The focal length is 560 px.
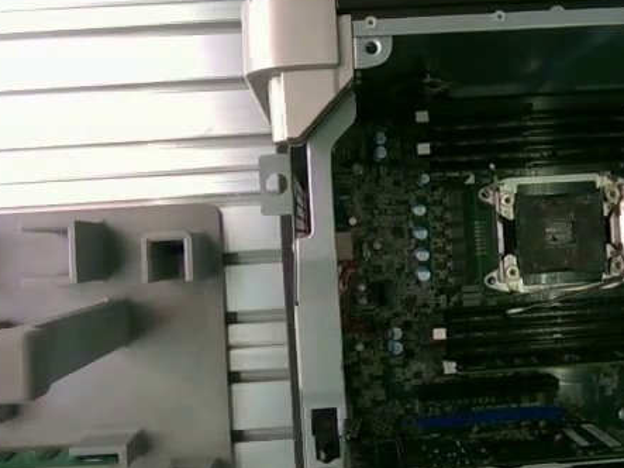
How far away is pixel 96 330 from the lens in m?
0.324

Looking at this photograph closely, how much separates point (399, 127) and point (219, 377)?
20.2 centimetres

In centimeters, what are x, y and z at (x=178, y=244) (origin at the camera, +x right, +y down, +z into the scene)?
(-8.5, 0.7, 36.2)

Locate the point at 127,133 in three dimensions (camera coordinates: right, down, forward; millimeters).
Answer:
(-125, -69, 384)

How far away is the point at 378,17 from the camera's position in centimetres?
21.1

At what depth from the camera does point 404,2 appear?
20.9 cm

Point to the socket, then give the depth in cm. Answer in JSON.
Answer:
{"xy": [551, 231], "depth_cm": 35.4}

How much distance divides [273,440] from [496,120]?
259 mm

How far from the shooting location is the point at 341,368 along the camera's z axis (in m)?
0.209

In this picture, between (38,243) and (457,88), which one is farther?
(38,243)

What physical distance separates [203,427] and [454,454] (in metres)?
0.166

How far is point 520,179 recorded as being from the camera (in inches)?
14.02

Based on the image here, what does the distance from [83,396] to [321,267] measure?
23.9 cm

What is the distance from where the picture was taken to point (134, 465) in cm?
37.5

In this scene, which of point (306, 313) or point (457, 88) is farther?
point (457, 88)

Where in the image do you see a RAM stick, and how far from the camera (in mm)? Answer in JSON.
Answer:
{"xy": [9, 458], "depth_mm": 361}

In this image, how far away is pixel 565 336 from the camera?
35.4cm

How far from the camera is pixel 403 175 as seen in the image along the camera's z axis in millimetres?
359

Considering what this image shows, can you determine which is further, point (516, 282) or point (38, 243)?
point (38, 243)
